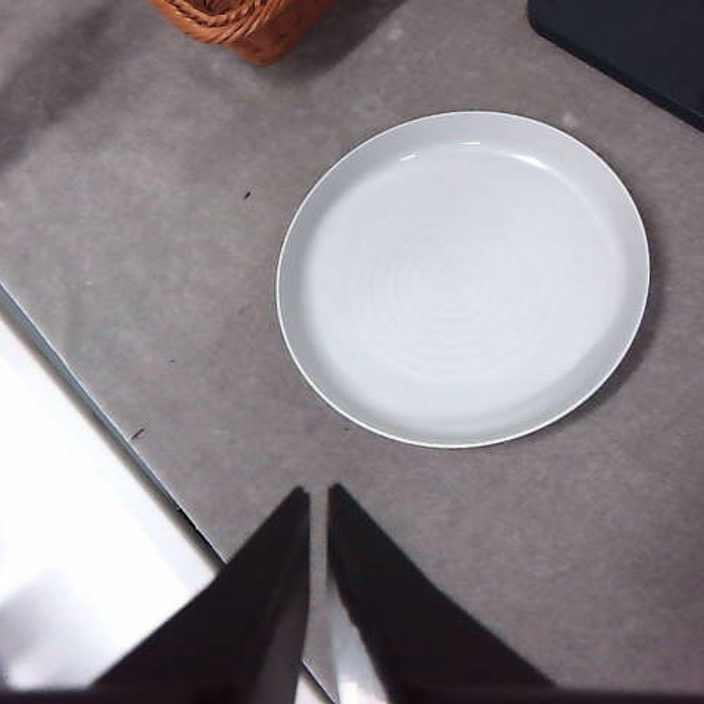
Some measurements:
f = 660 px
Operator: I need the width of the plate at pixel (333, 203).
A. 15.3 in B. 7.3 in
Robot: B. 7.3 in
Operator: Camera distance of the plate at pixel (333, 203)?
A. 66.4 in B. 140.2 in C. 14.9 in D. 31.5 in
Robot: C. 14.9 in
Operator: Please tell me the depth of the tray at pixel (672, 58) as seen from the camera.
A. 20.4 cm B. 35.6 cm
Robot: B. 35.6 cm
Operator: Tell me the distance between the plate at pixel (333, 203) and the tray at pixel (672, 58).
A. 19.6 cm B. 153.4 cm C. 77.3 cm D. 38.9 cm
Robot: A. 19.6 cm
